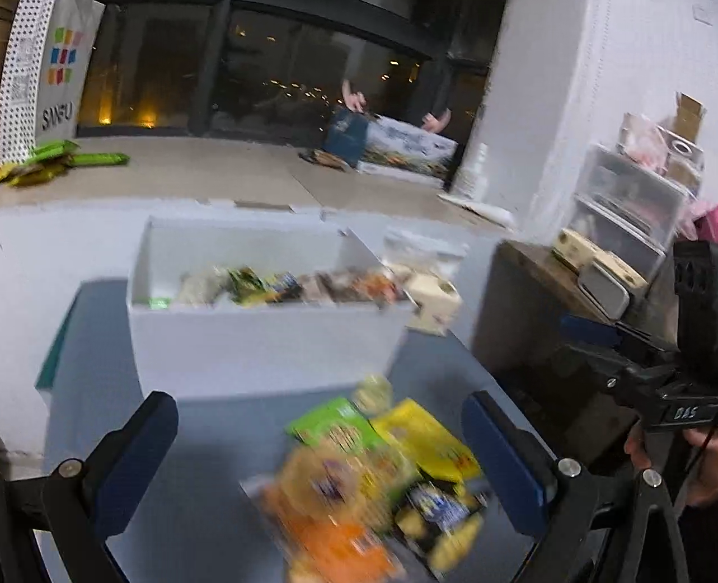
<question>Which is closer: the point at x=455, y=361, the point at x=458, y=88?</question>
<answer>the point at x=455, y=361</answer>
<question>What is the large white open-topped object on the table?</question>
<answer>A box holding assorted packets</answer>
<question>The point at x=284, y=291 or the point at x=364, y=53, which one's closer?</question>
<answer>the point at x=284, y=291</answer>
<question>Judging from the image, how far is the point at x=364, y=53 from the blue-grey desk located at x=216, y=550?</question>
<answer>117.5 centimetres</answer>
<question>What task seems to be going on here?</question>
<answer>Someone seems to be moving packaged items between the table and a box with a hand-held gripper.</answer>
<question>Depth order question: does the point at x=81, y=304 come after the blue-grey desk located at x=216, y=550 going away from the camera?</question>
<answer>yes</answer>
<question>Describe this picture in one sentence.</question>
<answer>A gripper camera looks over a blue-grey table with a pile of colourful packets in front of an open white box, with a windowsill and dark windows behind and another gripper device on the right.</answer>
